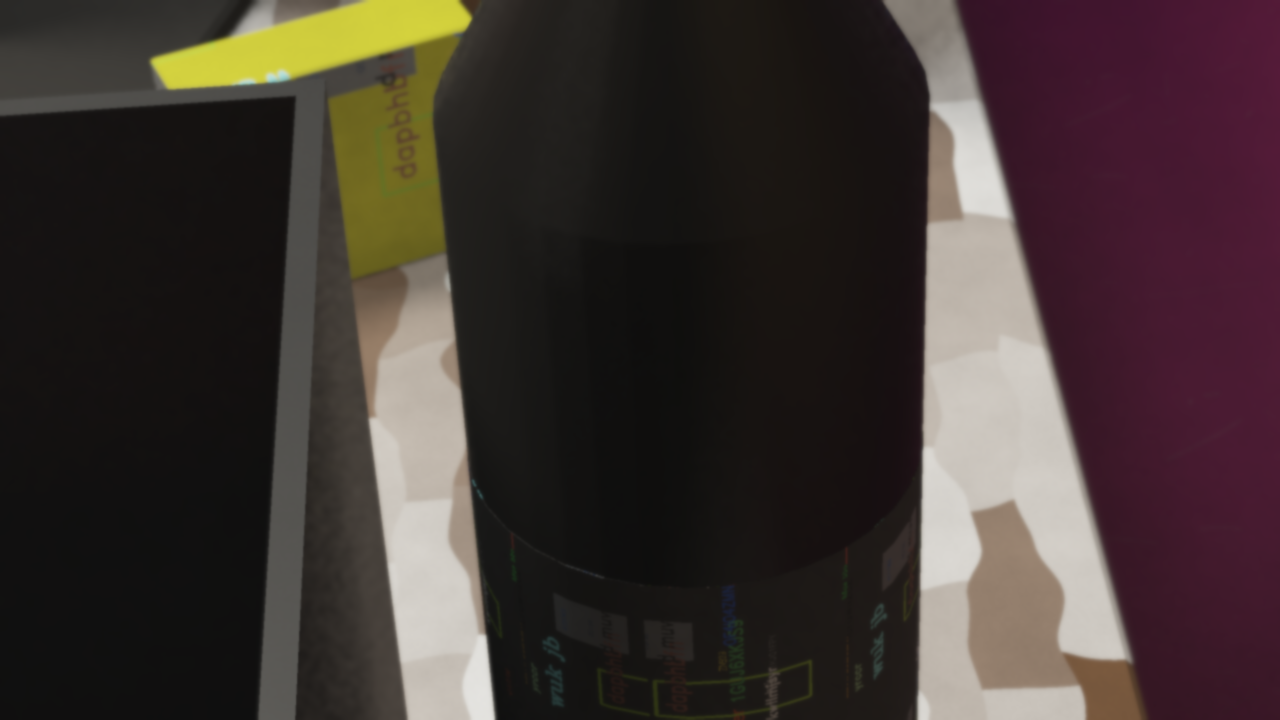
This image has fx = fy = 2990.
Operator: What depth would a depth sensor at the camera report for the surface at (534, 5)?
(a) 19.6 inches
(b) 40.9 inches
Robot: a
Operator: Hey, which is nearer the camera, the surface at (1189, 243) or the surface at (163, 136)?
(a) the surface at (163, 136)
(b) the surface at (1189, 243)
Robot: a
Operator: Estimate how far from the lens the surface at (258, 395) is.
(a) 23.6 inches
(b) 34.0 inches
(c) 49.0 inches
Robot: a
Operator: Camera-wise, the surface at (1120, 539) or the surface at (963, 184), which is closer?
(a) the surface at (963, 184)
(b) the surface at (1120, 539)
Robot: a
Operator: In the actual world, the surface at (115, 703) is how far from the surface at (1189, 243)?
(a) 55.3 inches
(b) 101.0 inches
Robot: a
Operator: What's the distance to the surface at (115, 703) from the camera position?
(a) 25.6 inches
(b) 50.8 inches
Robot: a
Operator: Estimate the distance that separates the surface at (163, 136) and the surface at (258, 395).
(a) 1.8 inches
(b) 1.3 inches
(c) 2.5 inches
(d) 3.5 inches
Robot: c
